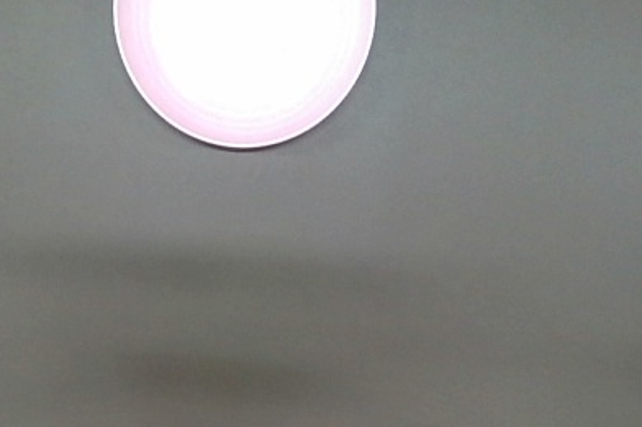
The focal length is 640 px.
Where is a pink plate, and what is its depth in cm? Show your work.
Pixel: (243, 18)
Opposite edges: (113, 25), (375, 25)
Span in the image = 375 - 113 = 262 px
Actual span ≈ 19.8 cm
Distance = focal length × actual span / span in the image = 640 × 19.8 / 262 = 48.4 cm
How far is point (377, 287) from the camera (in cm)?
54.3
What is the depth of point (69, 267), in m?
0.545
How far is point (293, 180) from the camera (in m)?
0.525
